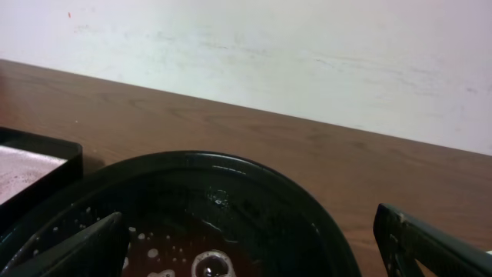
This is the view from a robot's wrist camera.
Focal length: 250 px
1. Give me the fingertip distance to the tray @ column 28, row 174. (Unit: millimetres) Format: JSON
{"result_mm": 383}
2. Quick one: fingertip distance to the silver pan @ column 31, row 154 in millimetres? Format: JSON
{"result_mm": 423}
